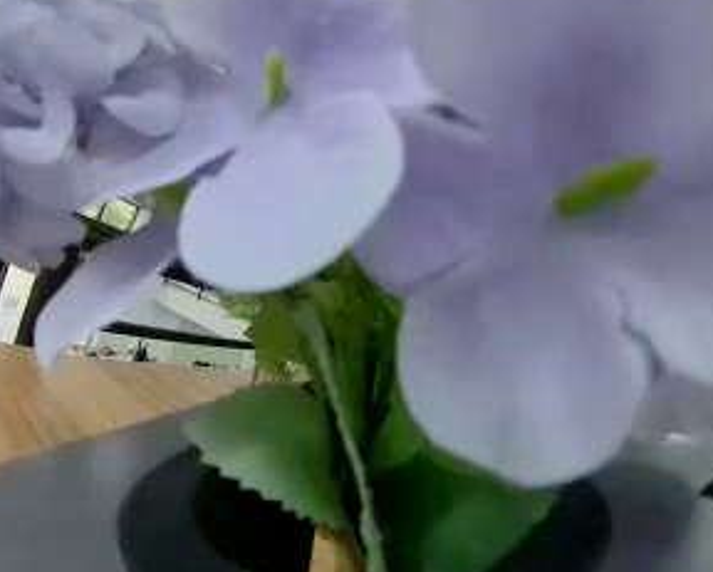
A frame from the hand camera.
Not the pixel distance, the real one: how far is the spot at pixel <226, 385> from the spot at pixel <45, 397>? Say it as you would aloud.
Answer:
four hundred sixty-five millimetres
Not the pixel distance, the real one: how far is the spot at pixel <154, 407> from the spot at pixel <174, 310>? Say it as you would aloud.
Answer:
eight thousand two hundred thirty-nine millimetres
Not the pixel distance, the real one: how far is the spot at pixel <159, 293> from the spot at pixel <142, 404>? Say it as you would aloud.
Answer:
eight thousand three hundred ninety-four millimetres
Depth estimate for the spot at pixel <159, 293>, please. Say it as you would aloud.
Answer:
seven thousand nine hundred twenty-six millimetres
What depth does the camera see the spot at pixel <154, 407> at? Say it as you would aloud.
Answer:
six hundred millimetres
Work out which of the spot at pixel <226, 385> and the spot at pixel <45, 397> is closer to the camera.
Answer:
the spot at pixel <45, 397>
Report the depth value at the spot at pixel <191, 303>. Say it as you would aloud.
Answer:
seven thousand eight hundred sixty millimetres
